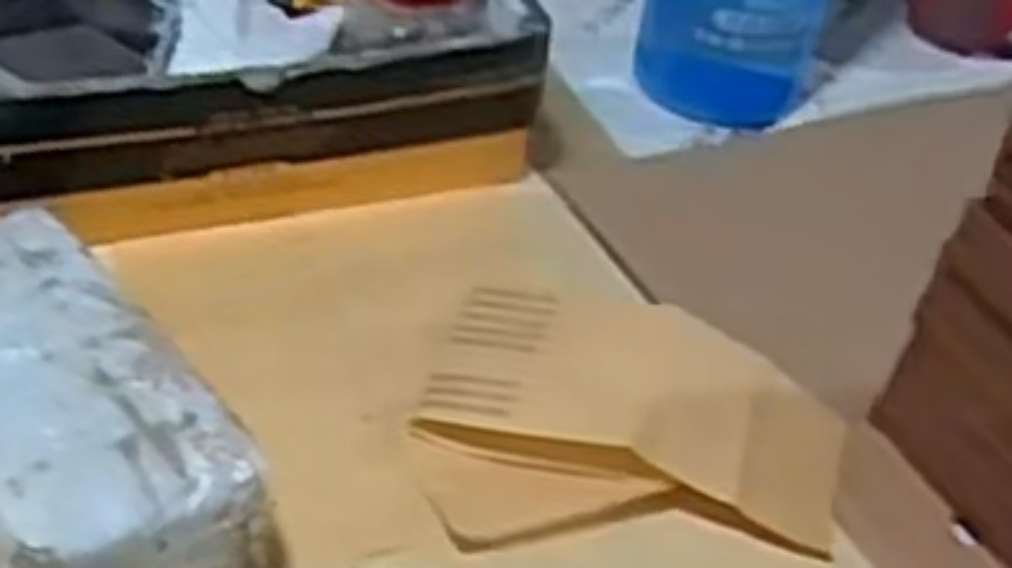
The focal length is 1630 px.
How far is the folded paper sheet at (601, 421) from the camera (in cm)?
71.1
